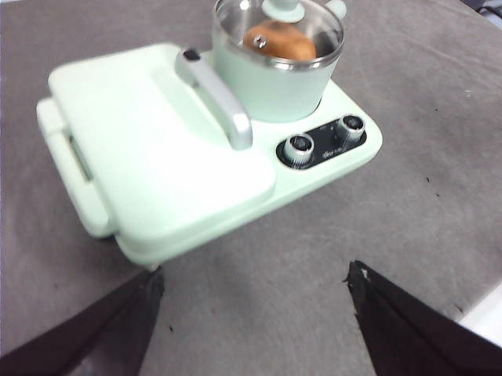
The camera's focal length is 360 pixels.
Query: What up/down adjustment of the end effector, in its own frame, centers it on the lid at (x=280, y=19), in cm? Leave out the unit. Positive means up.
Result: 11.0
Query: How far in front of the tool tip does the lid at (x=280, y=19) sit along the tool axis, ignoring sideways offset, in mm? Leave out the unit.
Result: 355
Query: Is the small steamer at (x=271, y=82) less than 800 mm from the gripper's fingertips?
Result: Yes
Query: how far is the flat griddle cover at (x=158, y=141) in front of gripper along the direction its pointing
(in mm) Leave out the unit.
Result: 254
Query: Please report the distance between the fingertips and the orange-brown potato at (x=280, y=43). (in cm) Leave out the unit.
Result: 35.6
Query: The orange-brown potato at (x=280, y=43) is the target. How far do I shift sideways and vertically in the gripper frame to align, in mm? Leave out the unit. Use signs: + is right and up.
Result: [26, 84]
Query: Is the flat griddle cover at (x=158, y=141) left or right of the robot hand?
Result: left
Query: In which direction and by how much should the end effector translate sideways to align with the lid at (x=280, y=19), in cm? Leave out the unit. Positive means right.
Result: 2.6
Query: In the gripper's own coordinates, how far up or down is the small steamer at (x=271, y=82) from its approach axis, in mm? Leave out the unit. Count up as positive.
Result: 43
